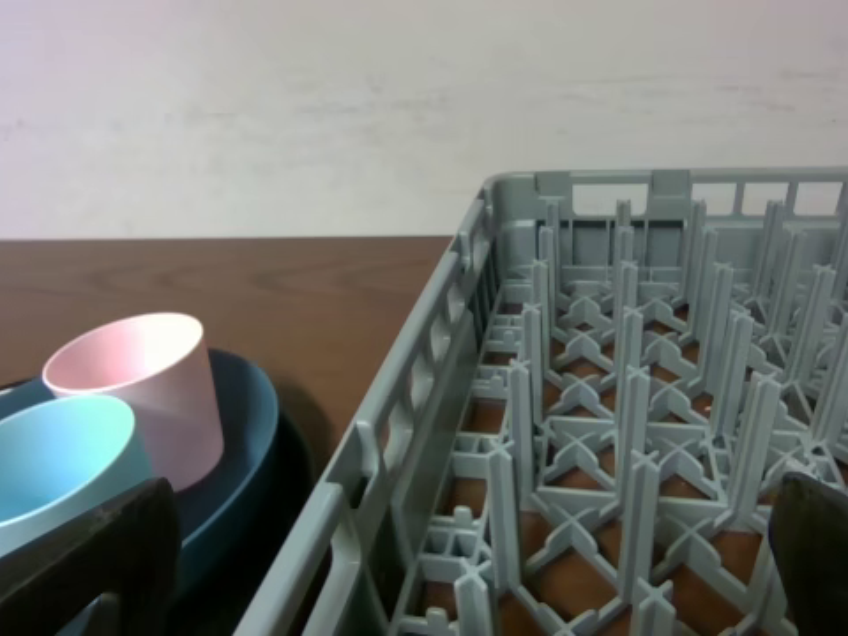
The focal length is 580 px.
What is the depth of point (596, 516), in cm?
28.5
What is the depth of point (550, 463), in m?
0.326
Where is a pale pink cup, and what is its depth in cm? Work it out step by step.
Position in the image: (149, 343)
Endpoints: (92, 330), (222, 433)
Span in the image = sqrt((222 - 92)^2 + (433 - 330)^2) = 166 px
Physical span: about 9.1 cm
Depth = focal length * physical span / span in the image = 580 * 9.1 / 166 = 31.8 cm
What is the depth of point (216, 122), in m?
0.601
